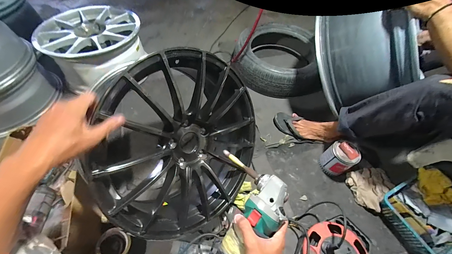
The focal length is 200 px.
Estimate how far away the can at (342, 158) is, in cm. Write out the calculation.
Edge pixels: (321, 169), (356, 147)
Physical size: about 16.8 cm
Apparent size = sqrt((356 - 321)^2 + (169 - 147)^2) = 41 px
Distance = focal length * physical size / apparent size = 200 * 16.8 / 41 = 82.0 cm
